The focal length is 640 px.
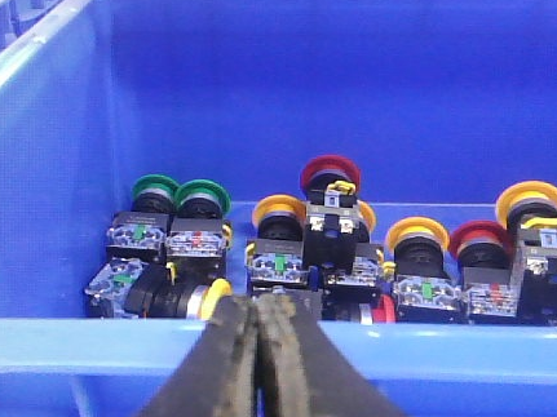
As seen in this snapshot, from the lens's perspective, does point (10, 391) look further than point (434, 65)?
No

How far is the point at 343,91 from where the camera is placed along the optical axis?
421 mm

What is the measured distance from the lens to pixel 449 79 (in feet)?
1.37

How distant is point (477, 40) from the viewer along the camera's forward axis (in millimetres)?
404

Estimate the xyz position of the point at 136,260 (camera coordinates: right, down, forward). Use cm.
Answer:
(-8.2, 3.0, 36.4)

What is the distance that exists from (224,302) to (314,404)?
1.51 inches

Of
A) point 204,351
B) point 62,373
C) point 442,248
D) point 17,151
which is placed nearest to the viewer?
point 204,351

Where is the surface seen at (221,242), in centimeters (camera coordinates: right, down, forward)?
(-3.4, 2.0, 38.1)

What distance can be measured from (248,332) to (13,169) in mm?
196

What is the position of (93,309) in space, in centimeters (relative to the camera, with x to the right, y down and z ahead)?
(-10.1, 5.5, 34.5)

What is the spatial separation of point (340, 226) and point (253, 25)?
0.14 meters

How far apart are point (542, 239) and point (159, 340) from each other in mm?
251

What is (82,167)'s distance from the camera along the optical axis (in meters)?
0.35

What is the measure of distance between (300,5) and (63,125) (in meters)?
0.16

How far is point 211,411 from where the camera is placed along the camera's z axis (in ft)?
0.24

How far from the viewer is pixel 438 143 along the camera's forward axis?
1.449ft

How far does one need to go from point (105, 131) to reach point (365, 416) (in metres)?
0.35

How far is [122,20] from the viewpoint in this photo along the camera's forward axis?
39.5 centimetres

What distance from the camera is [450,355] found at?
14.4cm

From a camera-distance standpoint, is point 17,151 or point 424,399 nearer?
point 424,399

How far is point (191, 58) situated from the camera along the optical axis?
1.343 feet

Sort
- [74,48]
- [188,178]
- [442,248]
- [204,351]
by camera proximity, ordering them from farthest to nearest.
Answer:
[188,178]
[442,248]
[74,48]
[204,351]

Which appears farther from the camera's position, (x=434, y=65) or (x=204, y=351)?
(x=434, y=65)
